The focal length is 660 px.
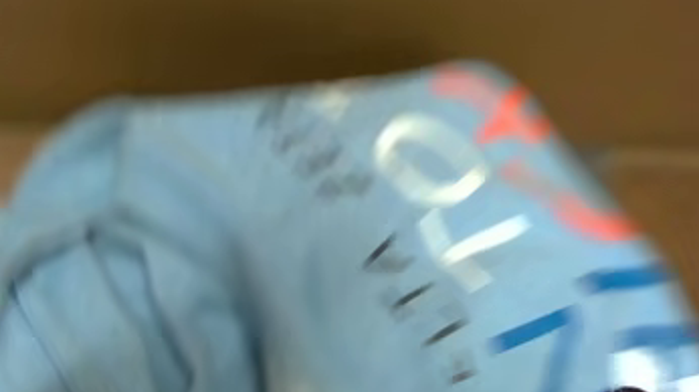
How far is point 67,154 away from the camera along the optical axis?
0.204m

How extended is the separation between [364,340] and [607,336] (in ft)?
0.257

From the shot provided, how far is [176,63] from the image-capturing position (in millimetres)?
321

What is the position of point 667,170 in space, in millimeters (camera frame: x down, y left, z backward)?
(-18, -226, -492)

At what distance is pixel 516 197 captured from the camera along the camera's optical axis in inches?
8.79

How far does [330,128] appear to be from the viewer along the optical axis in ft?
0.732

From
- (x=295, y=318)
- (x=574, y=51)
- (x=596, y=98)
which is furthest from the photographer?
(x=596, y=98)

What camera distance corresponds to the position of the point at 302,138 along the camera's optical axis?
0.220 meters

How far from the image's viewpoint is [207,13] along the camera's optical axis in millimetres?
287

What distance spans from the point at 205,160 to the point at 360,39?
0.463 ft

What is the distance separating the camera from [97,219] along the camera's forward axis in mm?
196

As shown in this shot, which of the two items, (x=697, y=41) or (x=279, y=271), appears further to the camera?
(x=697, y=41)

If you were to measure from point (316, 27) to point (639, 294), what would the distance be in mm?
178

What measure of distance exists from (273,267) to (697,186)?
0.402m

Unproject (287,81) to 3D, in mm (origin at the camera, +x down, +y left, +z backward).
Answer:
(-61, 34, -349)

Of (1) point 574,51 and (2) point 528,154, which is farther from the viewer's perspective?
(1) point 574,51

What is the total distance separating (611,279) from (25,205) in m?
0.189

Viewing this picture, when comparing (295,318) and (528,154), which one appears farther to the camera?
(528,154)

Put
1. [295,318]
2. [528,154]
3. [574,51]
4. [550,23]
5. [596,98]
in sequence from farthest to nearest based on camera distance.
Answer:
[596,98], [574,51], [550,23], [528,154], [295,318]

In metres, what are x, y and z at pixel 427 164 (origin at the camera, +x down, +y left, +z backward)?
(-0.010, -0.025, -0.220)

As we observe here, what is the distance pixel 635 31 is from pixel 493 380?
0.230 m

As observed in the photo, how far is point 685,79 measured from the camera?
41.1 cm

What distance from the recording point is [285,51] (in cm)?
32.3
